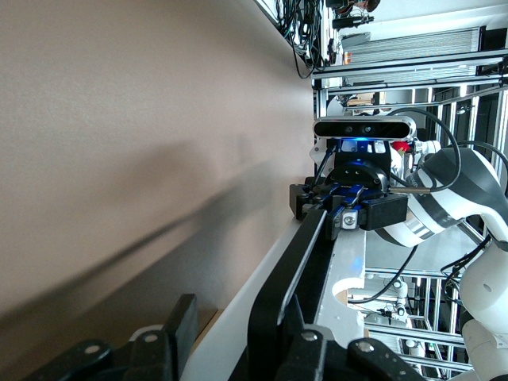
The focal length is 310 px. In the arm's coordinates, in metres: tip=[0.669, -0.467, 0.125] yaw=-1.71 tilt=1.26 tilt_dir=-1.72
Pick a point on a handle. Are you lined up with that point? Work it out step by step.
Handle: pixel (277, 310)
Going straight down, the gripper lands at: (58, 284)
Error right in the image ≈ -0.028 m (measured parallel to the ground, though from here the point appears right of the landing spot)
Error up in the image ≈ 0.016 m (measured parallel to the ground, though from here the point appears below the landing spot)
Image right, in the arm's axes = (cos(yaw), sin(yaw)) = (cos(-1.71), sin(-1.71)) = (-0.139, -0.990)
Image up, in the arm's axes = (-sin(yaw), cos(yaw)) = (0.990, -0.139)
Move = error right · image right + error up · image up = -0.028 · (-0.139, -0.990) + 0.016 · (0.990, -0.139) = (0.020, 0.025) m
New position = tip + move = (0.669, -0.467) + (0.020, 0.025) = (0.689, -0.442) m
Distance to move = √(0.020² + 0.025²) = 0.032 m
Lined up (within 0.02 m)? 0.032 ≥ 0.02, so no
